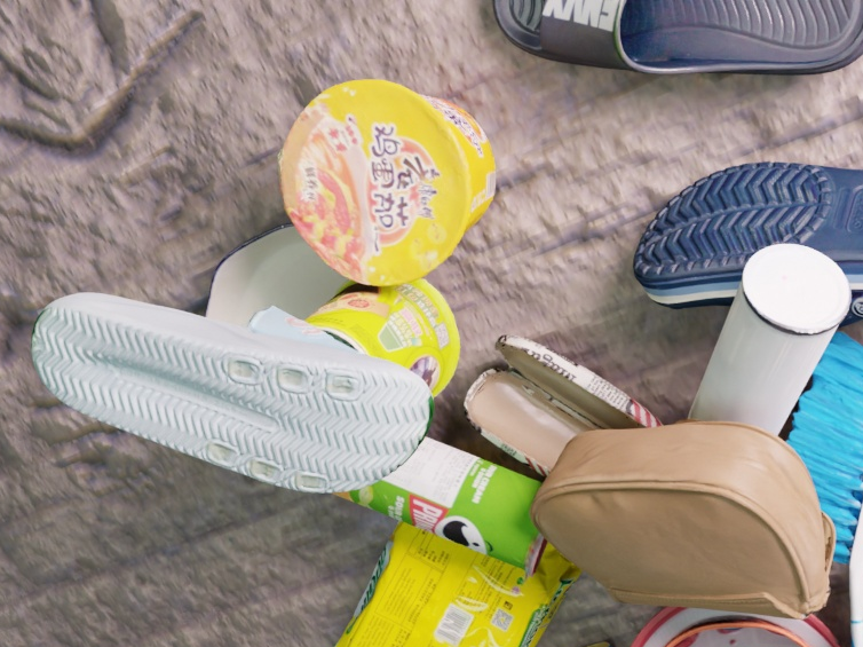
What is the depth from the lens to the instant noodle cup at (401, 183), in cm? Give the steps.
Edge pixels: (279, 180), (495, 180)
Actual span across the line of sight ≈ 15.6 cm
Apparent span = 495 - 279 = 216 px
Focal length ≈ 1050 px
Distance = focal length × actual span / apparent span = 1050 × 15.6 / 216 = 75.8 cm
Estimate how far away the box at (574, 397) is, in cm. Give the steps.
Edge pixels: (502, 335), (649, 427)
Actual span across the line of sight ≈ 13.4 cm
Apparent span = √((649 - 502)² + (427 - 335)²) = 173 px
Distance = focal length × actual span / apparent span = 1050 × 13.4 / 173 = 81.3 cm
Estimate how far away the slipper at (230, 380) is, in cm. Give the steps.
Edge pixels: (30, 350), (420, 444)
Actual span across the line of sight ≈ 25.5 cm
Apparent span = √((420 - 30)² + (444 - 350)²) = 401 px
Distance = focal length × actual span / apparent span = 1050 × 25.5 / 401 = 66.8 cm
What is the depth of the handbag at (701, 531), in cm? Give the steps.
Edge pixels: (532, 504), (835, 531)
Actual span across the line of sight ≈ 20.8 cm
Apparent span = √((835 - 532)² + (531 - 504)²) = 304 px
Distance = focal length × actual span / apparent span = 1050 × 20.8 / 304 = 71.8 cm
